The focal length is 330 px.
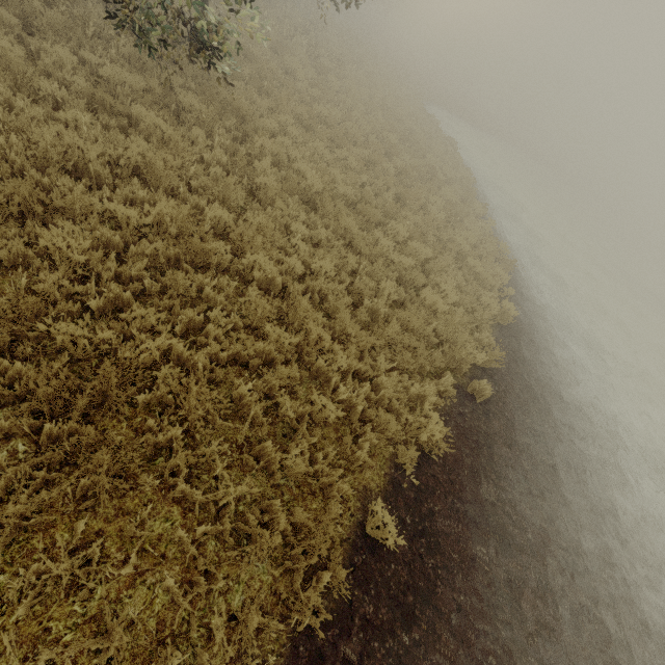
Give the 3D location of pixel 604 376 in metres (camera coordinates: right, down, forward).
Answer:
(10.11, 1.64, 12.38)

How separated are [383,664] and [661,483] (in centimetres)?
1081

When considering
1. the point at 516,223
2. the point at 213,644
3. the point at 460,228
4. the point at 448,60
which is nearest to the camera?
the point at 213,644

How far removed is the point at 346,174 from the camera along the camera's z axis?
10.5m

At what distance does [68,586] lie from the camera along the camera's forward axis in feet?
9.05

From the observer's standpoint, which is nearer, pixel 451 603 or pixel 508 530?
pixel 451 603

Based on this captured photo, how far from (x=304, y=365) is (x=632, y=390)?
14683mm

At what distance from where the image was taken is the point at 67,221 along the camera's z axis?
4266 mm

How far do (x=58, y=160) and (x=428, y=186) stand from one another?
40.4ft

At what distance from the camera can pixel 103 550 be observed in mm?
2990

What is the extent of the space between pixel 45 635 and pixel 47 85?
7.82 meters

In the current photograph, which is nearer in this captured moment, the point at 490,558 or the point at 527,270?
the point at 490,558

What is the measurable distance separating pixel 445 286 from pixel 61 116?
848 cm

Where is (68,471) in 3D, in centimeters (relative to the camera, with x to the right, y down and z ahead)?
(-253, 133, 318)

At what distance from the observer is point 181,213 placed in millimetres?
5023

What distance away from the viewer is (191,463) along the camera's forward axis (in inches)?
148

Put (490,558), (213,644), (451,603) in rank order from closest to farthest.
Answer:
1. (213,644)
2. (451,603)
3. (490,558)

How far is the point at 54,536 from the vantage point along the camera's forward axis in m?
2.89

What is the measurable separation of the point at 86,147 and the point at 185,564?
5.80m

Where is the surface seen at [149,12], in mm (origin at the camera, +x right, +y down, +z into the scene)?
(-3006, -5236, 5449)

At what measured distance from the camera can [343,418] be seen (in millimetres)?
5164

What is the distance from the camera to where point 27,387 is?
9.99 feet

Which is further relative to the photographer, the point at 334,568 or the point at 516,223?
the point at 516,223
